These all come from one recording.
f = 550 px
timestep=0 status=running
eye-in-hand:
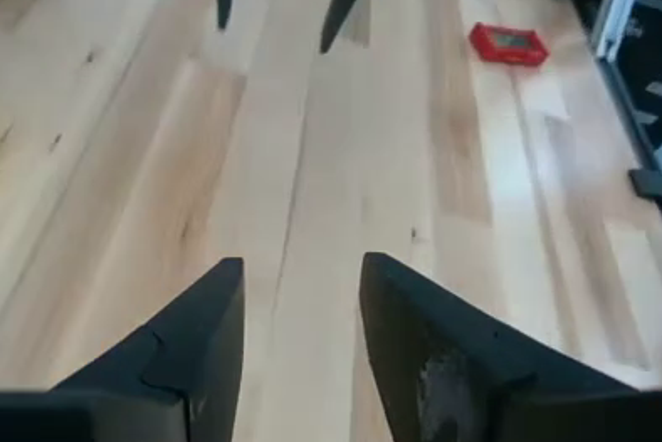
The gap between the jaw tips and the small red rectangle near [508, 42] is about 43.8 centimetres.
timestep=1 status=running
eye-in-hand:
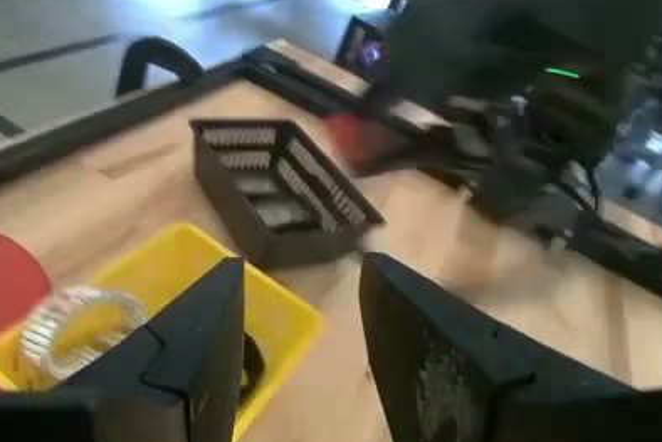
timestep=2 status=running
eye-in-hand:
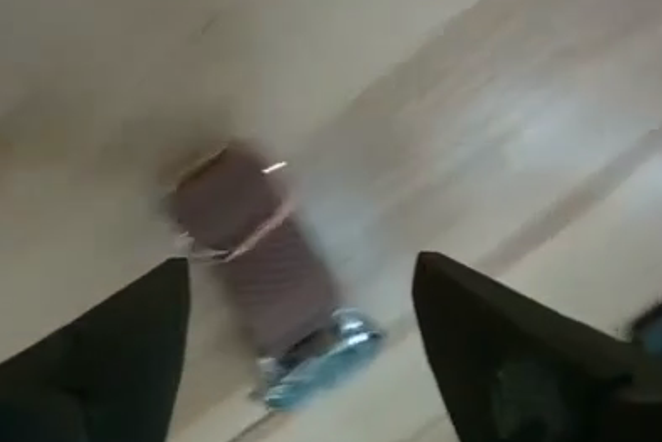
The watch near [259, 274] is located 1.6 centimetres from the end effector's fingertips.
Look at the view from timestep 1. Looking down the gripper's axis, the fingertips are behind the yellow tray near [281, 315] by 18.9 centimetres.
